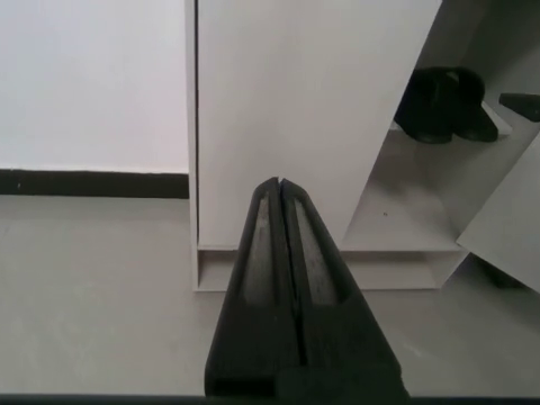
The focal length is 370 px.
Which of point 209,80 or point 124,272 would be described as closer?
point 209,80

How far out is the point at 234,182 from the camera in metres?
0.413

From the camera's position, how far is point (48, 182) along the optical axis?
62.8 centimetres

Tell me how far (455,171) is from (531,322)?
0.297 metres

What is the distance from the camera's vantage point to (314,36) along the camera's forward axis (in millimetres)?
315

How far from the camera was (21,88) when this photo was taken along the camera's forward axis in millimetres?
526

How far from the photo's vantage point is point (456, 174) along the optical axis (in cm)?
57.5

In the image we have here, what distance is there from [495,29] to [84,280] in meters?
0.683

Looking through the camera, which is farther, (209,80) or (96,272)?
(96,272)

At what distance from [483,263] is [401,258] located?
0.165 meters

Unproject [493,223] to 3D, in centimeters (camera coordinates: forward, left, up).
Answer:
(50.5, -29.6, -2.8)

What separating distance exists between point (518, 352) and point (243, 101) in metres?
0.583

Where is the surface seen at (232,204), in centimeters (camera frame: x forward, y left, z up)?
(43.6, 4.5, -0.1)

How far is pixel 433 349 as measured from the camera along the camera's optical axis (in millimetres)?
575

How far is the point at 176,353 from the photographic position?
50.3 cm

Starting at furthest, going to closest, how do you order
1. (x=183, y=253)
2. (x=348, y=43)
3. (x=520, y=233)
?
(x=183, y=253) > (x=520, y=233) > (x=348, y=43)

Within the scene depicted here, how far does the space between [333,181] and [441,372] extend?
346mm

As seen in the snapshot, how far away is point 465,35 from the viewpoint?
0.545 meters

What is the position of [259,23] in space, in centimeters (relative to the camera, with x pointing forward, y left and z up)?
(30.1, 0.9, 14.6)

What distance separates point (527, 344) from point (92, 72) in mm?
792

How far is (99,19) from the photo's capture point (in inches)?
18.98

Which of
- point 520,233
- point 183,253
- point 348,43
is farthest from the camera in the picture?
point 183,253
